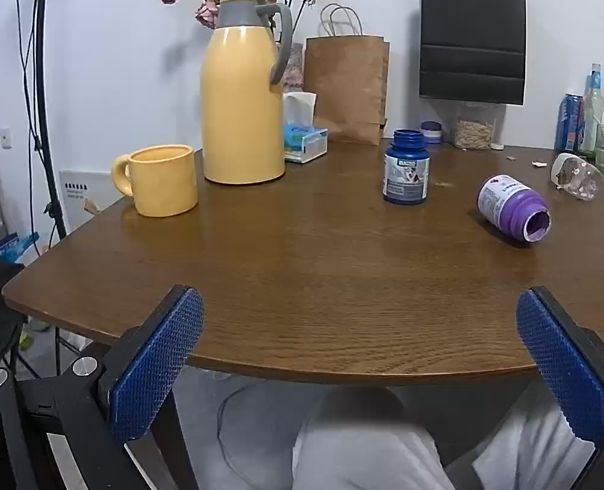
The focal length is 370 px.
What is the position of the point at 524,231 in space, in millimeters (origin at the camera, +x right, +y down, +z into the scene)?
(245, -8, 360)

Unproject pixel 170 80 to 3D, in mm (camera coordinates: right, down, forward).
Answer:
(-399, -457, 962)

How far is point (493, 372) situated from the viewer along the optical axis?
0.23 metres

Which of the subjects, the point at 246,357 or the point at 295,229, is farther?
the point at 295,229

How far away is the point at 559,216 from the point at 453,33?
0.49 metres

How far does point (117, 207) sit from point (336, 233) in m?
0.32

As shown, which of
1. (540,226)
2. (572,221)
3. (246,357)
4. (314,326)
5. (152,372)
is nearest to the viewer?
(152,372)

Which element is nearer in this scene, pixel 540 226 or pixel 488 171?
pixel 540 226

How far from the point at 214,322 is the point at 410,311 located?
15.9 cm

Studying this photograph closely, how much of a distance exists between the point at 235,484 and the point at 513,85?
1.10 metres

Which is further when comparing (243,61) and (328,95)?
(328,95)

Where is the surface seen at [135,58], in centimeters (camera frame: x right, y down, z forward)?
(-53.1, -53.4, 94.6)

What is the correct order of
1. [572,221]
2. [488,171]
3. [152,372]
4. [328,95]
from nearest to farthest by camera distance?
1. [152,372]
2. [572,221]
3. [488,171]
4. [328,95]

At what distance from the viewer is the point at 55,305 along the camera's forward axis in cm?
29.3

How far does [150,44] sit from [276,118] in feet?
2.19

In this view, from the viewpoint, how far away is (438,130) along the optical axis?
86.3 centimetres

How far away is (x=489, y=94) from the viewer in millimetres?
710

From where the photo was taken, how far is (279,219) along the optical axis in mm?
468

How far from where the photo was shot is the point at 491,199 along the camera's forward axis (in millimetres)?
407

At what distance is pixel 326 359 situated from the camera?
25.5 centimetres

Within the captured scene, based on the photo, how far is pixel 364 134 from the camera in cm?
83.5

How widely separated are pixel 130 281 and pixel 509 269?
37.8cm

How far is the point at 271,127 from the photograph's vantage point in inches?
22.13
